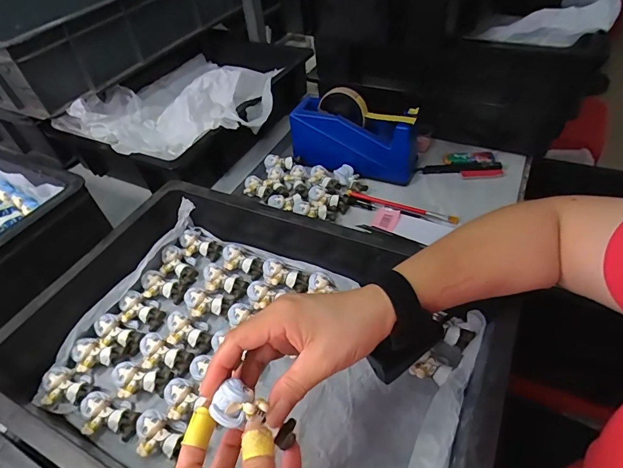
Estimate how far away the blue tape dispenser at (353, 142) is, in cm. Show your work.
Edge pixels: (289, 118), (415, 145)
Real size parallel to the image plane ≈ 20.3 cm
Size in the image = √((415 − 289)² + (145 − 118)²) = 129 px
Focal length ≈ 380 px
Distance from the camera = focal length × real size / size in the image = 380 × 20.3 / 129 = 59.8 cm
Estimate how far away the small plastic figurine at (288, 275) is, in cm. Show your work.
Edge pixels: (262, 267), (307, 287)
Real size parallel to the image plane ≈ 6.2 cm
Size in the image = √((307 − 262)² + (287 − 267)²) = 49 px
Distance from the camera = focal length × real size / size in the image = 380 × 6.2 / 49 = 48.1 cm
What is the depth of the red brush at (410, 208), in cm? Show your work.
Edge pixels: (347, 194), (458, 221)
Real size parallel to the image plane ≈ 16.8 cm
Size in the image = √((458 − 347)² + (221 − 194)²) = 114 px
Distance from the camera = focal length × real size / size in the image = 380 × 16.8 / 114 = 56.0 cm
